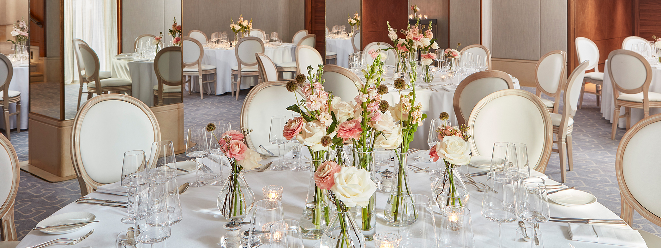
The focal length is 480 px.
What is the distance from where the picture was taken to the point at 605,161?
4363 mm

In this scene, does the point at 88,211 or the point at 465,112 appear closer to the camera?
the point at 88,211

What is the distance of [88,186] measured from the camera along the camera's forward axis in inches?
82.6

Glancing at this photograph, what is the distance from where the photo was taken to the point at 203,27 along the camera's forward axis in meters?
9.73

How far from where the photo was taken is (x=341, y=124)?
3.66ft

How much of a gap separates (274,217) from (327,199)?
33 cm

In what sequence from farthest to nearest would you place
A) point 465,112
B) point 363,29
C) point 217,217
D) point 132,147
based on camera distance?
1. point 363,29
2. point 465,112
3. point 132,147
4. point 217,217

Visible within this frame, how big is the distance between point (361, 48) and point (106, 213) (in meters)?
6.77

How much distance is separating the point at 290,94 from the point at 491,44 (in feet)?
23.7

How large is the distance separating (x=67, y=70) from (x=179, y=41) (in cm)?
104

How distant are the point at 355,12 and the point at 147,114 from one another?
233 inches

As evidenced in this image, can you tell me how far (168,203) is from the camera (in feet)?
4.09

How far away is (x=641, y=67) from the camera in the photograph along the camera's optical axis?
4.84m

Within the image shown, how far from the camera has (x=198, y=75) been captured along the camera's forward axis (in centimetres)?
805

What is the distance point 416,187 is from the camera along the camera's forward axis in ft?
5.60

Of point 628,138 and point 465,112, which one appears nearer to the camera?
point 628,138

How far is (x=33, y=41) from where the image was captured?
384 centimetres

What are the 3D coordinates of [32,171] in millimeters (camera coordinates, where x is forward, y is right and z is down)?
(3959, -2462, 391)

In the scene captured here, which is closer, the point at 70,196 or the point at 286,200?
the point at 286,200

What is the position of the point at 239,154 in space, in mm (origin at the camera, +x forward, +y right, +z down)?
(1283, -245, 81)

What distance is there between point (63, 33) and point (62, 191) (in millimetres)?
1198

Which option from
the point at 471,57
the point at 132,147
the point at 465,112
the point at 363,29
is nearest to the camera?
the point at 132,147

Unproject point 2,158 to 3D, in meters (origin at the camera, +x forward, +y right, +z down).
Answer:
(1.76, -1.20, 0.13)
